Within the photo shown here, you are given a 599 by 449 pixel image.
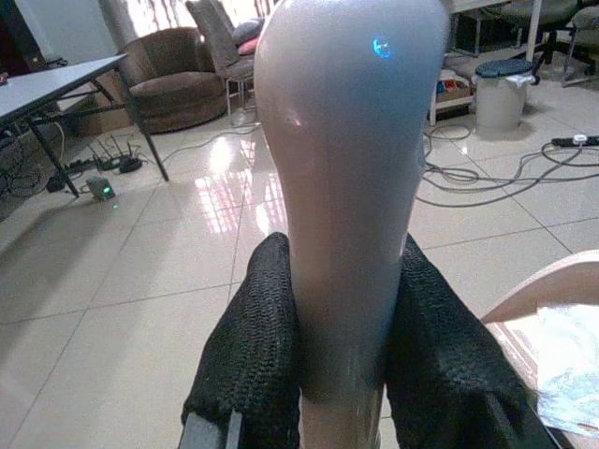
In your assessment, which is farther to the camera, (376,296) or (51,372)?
(51,372)

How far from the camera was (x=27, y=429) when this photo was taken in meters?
0.940

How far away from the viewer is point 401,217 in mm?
60

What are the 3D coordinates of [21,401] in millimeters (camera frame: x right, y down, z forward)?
(-743, 464, 1008)

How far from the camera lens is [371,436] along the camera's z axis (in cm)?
9.3

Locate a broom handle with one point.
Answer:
(345, 186)

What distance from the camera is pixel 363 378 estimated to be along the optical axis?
74mm

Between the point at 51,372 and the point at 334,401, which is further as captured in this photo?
the point at 51,372

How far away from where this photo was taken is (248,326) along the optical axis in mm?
61

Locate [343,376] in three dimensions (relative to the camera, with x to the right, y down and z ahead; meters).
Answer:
(0.008, 0.029, 0.073)

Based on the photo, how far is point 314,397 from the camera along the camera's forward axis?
0.250 ft

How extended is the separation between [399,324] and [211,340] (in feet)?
0.112

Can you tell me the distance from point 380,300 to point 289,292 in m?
0.016

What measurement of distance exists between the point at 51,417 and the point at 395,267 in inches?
46.99

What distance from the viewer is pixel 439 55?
0.218ft

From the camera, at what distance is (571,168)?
1.384 metres

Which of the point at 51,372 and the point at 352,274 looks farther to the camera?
the point at 51,372
